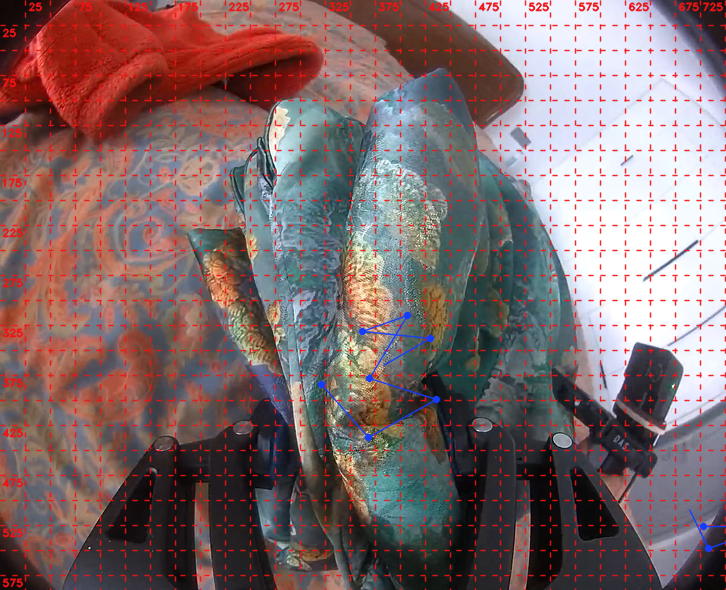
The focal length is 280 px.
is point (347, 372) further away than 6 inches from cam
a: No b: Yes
a
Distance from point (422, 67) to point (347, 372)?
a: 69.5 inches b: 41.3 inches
a
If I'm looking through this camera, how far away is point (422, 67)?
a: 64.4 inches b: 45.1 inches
b
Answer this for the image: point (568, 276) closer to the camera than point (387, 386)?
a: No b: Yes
a
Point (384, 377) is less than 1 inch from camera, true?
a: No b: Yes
a
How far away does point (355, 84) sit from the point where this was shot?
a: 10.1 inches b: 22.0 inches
b
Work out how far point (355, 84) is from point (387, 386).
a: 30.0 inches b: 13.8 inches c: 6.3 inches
a
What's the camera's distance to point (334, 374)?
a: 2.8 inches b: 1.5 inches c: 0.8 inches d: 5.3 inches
a
